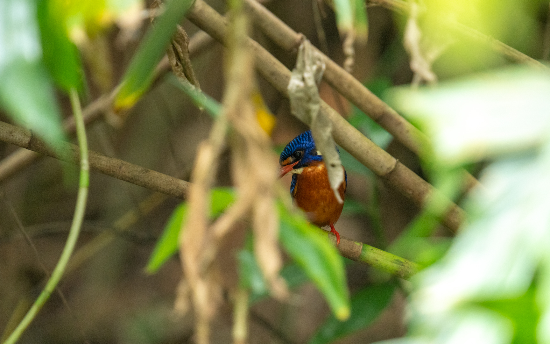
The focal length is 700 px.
Q: What is the distance between the camera and the kingfisher at (312,182)? No need to be exact. Use a full sentence.
A: The distance between the camera and the kingfisher at (312,182) comes out to 61 centimetres.
Q: Would you say point (478,268) sits under 44 centimetres away from the camera? (yes/no)
A: Yes.
Q: What is the Euclidean distance between point (507,170) and the kingfisher at (312,182)? No need to be exact. Use a full sentence.
A: The Euclidean distance from point (507,170) to the kingfisher at (312,182) measures 35 centimetres.
Q: Estimate the camera's range to point (401,210). No need to be exact. Use a full sentence.
A: Point (401,210) is at a depth of 82 centimetres.
